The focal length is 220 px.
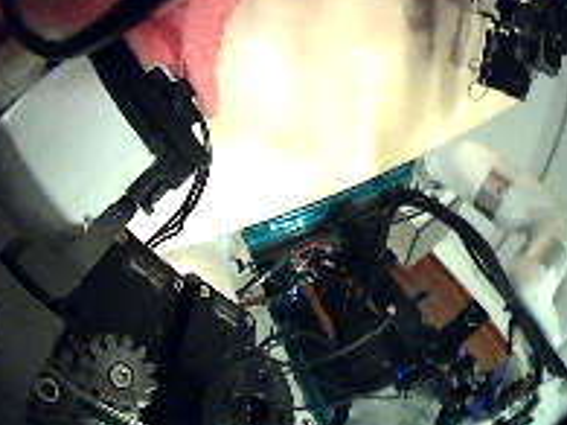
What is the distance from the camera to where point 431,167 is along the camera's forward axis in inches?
13.57

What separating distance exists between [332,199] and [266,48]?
0.246 metres

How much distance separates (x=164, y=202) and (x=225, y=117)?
3.65 inches

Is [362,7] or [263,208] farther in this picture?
[263,208]

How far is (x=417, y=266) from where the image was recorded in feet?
4.714

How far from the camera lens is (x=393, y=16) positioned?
0.431 feet

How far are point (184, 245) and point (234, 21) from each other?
0.212 meters

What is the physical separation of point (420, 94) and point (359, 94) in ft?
0.313

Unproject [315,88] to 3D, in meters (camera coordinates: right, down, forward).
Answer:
(0.028, -0.097, 0.157)

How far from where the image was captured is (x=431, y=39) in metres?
0.160

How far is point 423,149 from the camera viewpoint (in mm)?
272

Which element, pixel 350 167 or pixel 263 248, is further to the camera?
pixel 263 248

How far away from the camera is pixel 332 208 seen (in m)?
0.349

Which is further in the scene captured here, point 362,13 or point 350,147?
point 350,147

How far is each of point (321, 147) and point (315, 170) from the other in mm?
26

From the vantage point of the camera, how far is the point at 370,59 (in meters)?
0.155

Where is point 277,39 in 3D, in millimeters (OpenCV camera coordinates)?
(-2, -117, 120)

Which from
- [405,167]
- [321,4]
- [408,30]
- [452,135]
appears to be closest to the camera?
[321,4]

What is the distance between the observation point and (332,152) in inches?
8.28

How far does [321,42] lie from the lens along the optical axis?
0.131 metres

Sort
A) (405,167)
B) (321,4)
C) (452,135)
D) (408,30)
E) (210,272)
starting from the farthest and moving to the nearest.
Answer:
1. (405,167)
2. (452,135)
3. (210,272)
4. (408,30)
5. (321,4)

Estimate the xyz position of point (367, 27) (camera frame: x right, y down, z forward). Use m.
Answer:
(0.075, -0.145, 0.133)

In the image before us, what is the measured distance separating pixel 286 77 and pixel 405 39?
132mm
